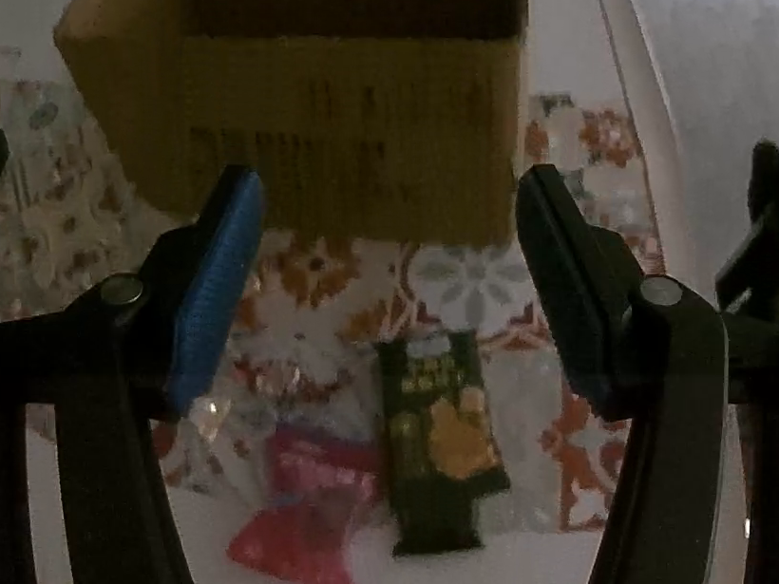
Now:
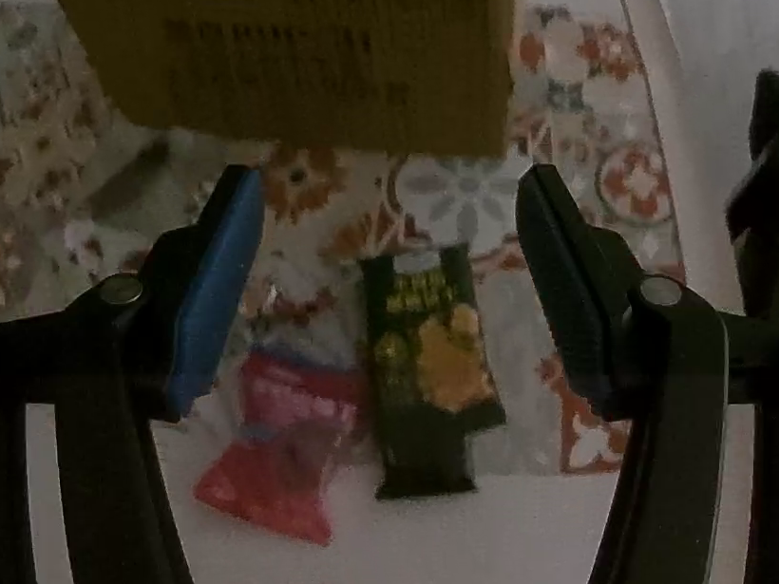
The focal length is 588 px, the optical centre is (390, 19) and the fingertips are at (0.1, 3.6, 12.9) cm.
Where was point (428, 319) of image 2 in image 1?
[438, 399]
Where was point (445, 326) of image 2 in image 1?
[454, 405]
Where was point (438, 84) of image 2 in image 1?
[448, 186]
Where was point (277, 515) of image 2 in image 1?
[303, 571]
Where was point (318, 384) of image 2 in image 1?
[339, 455]
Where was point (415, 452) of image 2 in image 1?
[428, 515]
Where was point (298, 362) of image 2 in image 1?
[321, 436]
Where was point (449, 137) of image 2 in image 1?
[459, 230]
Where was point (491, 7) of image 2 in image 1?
[497, 123]
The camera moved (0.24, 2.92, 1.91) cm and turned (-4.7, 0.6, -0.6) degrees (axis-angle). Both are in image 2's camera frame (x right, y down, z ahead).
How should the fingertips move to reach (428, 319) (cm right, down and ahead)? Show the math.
Same point in image 1: (438, 399)
Lens distortion: too large to triangulate
Estimated depth ≈ 21.9 cm
Right of the camera ≈ 1.5 cm
Down from the camera ≈ 12.4 cm
From the fingertips = (right, down, depth) − fingertips = (1.5, 12.4, 21.9) − (0.1, 3.6, 12.9) = (1.4, 8.8, 9.0) cm
Between the fingers? no
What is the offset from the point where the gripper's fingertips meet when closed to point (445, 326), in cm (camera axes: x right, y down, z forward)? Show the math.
Same point in image 1: (454, 405)
Lens distortion: too large to triangulate
Estimated depth ≈ 21.6 cm
Right of the camera ≈ 2.2 cm
Down from the camera ≈ 12.5 cm
From the fingertips = (right, down, depth) − fingertips = (2.2, 12.5, 21.6) − (0.1, 3.6, 12.9) = (2.1, 8.9, 8.7) cm
Between the fingers? no
